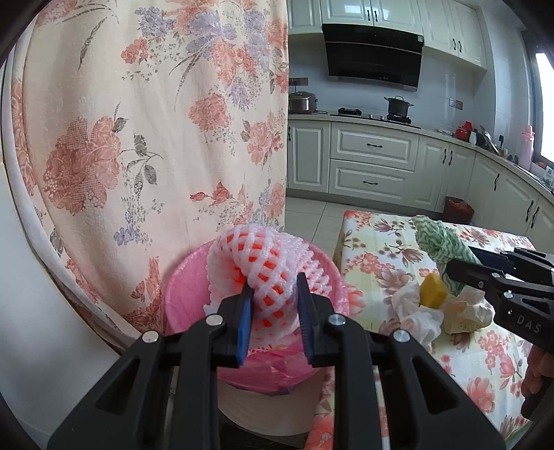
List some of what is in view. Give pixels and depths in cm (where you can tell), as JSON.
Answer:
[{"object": "pale wrapper", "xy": [464, 315]}, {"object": "yellow chunk", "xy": [432, 294], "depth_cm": 24.5}, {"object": "white foam fruit net", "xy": [258, 266]}, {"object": "pink-lined trash bin", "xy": [186, 294], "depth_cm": 30.0}, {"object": "cloth", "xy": [437, 242], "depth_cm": 15.5}, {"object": "floral curtain", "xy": [156, 138], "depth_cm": 24.5}]

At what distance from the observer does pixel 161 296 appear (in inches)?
10.24

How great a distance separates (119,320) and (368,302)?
1.175 ft

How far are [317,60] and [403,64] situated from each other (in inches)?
34.47

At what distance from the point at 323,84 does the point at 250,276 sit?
230.5 centimetres

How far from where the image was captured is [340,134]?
1557 millimetres

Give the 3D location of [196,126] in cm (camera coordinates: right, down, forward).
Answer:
(-13.1, -16.9, 30.8)

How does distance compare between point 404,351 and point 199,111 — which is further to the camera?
point 199,111

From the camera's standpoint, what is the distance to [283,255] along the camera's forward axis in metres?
0.119

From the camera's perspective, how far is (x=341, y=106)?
184.0 cm

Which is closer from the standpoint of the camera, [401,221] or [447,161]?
[401,221]

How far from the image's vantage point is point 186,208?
13.18 inches

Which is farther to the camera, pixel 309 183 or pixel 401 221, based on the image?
pixel 309 183

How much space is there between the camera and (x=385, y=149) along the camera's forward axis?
4.847 ft

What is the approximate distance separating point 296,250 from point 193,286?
0.825ft

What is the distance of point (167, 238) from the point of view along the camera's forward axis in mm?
302

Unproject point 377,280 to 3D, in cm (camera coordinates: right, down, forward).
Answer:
(18.6, 9.5, 35.0)

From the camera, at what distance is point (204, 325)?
7.3 centimetres
